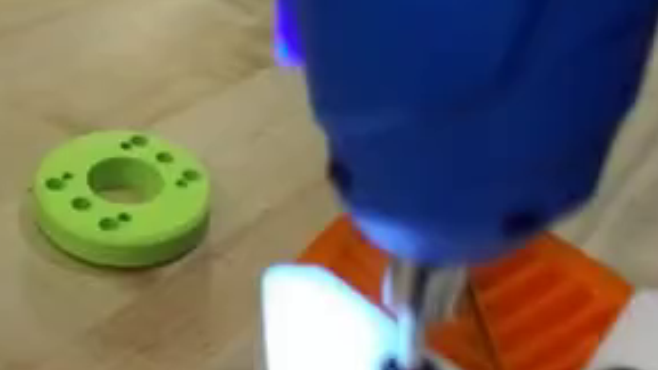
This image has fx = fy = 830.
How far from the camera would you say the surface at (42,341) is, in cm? 34.2 cm
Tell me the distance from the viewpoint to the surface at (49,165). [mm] 401 mm
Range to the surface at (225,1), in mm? 627 mm
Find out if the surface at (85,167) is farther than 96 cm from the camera no
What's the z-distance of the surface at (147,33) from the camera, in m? 0.566 m
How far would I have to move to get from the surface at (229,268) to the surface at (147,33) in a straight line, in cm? 23.2 cm
